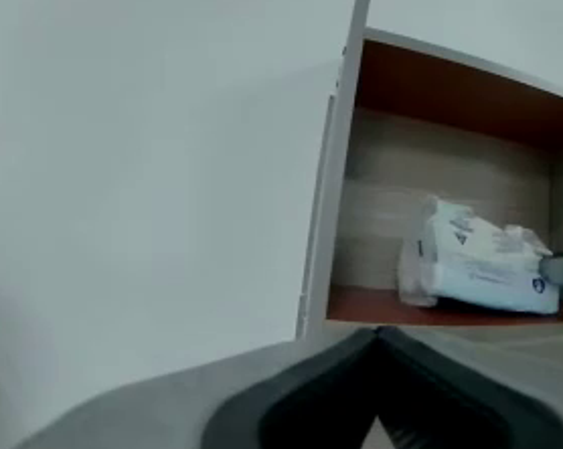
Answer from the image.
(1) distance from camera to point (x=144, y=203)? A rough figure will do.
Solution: 35 centimetres.
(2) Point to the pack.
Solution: (x=476, y=257)
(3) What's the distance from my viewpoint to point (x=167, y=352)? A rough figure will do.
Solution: 34 centimetres.
